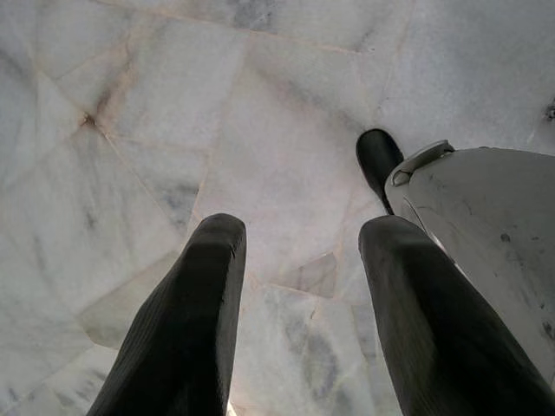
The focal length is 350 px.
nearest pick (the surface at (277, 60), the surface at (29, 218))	surface at (277, 60)
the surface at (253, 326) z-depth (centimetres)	72.2
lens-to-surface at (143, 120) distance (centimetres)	66.1
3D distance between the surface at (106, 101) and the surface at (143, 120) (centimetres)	8.1
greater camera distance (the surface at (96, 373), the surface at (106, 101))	surface at (96, 373)
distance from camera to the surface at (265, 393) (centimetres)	75.5
